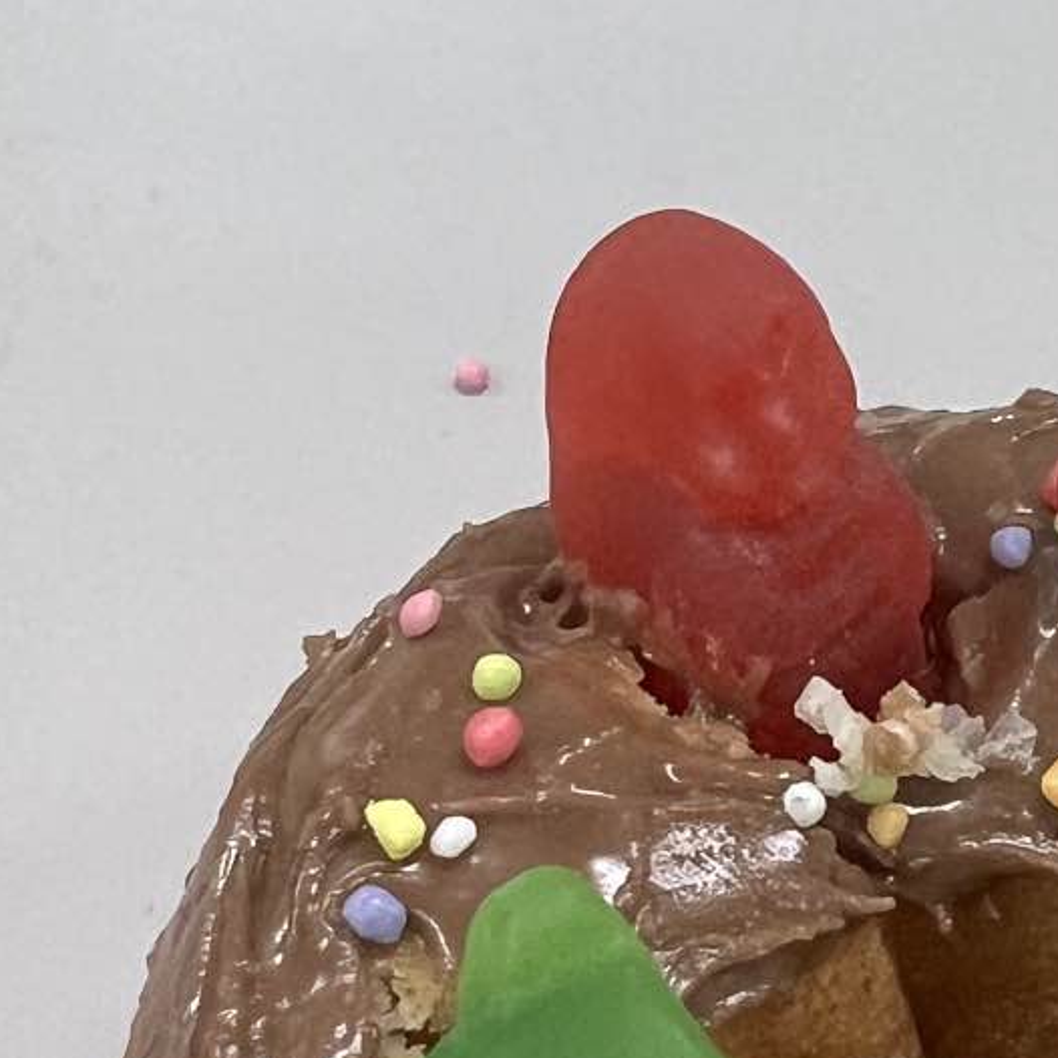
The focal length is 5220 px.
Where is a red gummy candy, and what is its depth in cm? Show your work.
Position in the image: (727, 475)
Edge pixels: (614, 230), (815, 741)
Apparent size = sqrt((815 - 614)^2 + (741 - 230)^2) = 549 px
Actual size ≈ 2.4 cm
Depth = focal length * actual size / apparent size = 5220 * 2.4 / 549 = 22.8 cm
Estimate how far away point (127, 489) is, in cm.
28.1
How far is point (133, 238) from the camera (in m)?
0.290
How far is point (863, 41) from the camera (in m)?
0.303
